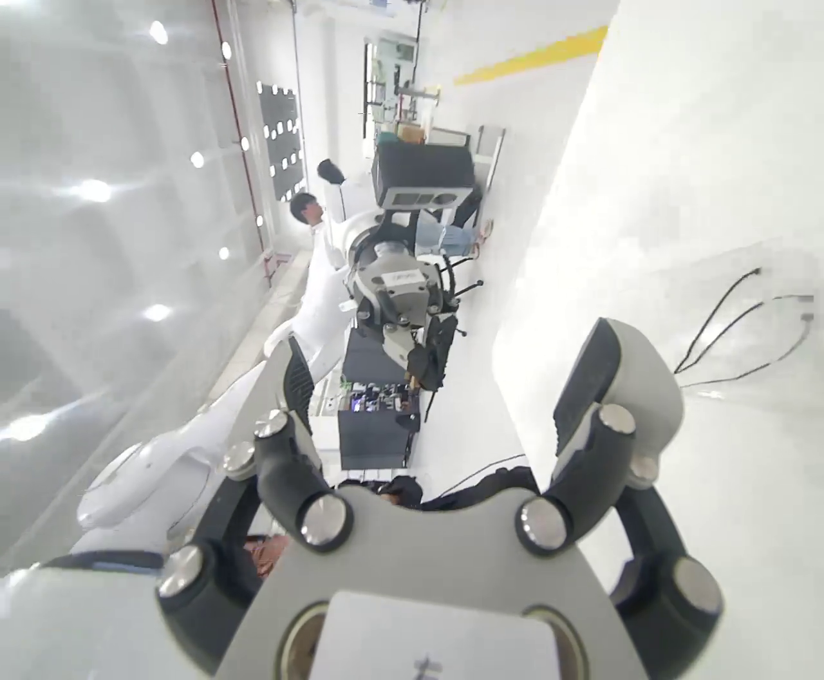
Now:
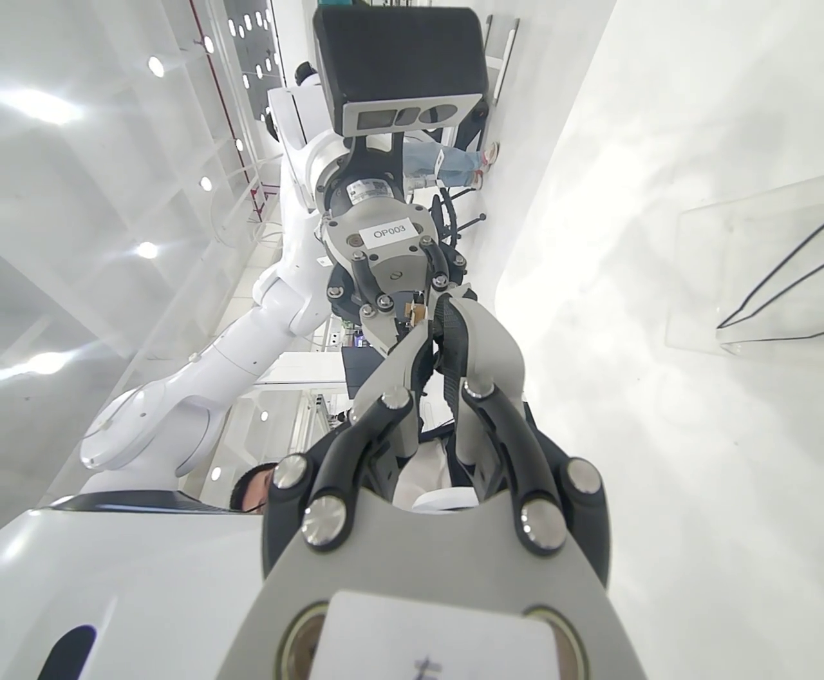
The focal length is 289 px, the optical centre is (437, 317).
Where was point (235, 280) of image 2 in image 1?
[237, 340]
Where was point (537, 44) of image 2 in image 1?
[520, 147]
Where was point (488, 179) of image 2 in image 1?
[484, 250]
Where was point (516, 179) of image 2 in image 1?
[509, 250]
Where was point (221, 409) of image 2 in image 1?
[221, 465]
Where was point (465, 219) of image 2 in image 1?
[464, 285]
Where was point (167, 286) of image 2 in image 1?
[168, 346]
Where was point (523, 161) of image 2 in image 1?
[514, 235]
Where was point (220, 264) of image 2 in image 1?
[225, 325]
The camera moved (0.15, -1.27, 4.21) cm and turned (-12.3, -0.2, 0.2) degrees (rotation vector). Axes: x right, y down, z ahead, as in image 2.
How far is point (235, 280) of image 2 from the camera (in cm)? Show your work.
In image 1: (237, 340)
Lens distortion: small
Corrected for the turn = (237, 340) rotated by (12.3, 0.2, -0.2) degrees = (237, 278)
Shift in x = 237 - 235 = 2 px, too small to triangulate
Depth ≈ 488.1 cm
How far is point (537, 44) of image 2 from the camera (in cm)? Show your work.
In image 1: (520, 147)
Lens distortion: small
Corrected for the turn = (520, 147) rotated by (12.3, 0.2, -0.2) degrees = (535, 49)
Shift in y = 49 - 44 = 5 px, too small to triangulate
Depth ≈ 171.0 cm
